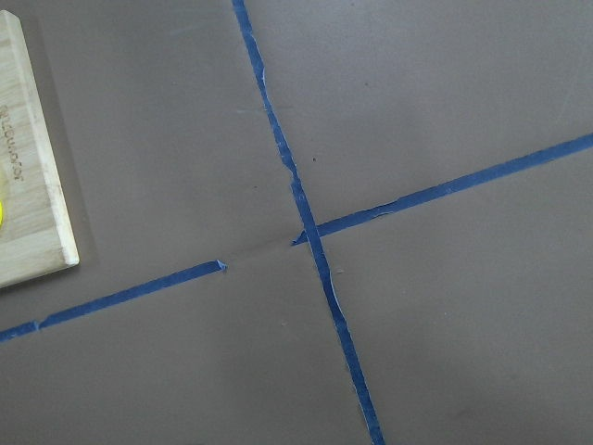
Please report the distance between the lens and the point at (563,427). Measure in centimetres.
32.5 cm
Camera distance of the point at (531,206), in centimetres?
33.0 cm
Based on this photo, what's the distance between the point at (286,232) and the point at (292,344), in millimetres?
94 mm
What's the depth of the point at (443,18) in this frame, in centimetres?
34.1 cm
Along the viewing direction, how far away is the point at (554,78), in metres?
0.328 m
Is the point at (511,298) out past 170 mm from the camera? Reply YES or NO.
YES
